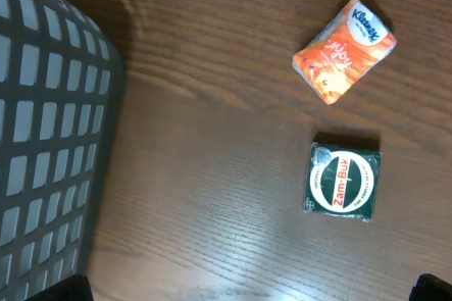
- So, is the orange Kleenex tissue pack seen at (345, 51) currently right of my fingers? Return a boolean.
= True
- which way should the small green Zam-Buk box seen at (343, 181) move sideways to be horizontally centered in the image? one word please.
= left
- Is a 0.37 m forward movement of the gripper going to overshoot the orange Kleenex tissue pack seen at (345, 51) with the fingertips? Return a boolean.
= True
- Would a 0.5 m advance of the gripper push its fingertips past the spot where they're even with the small green Zam-Buk box seen at (343, 181)? Return a boolean.
= True
- In the image, does the orange Kleenex tissue pack seen at (345, 51) appear up or down from the small green Zam-Buk box seen at (343, 181)?
= up
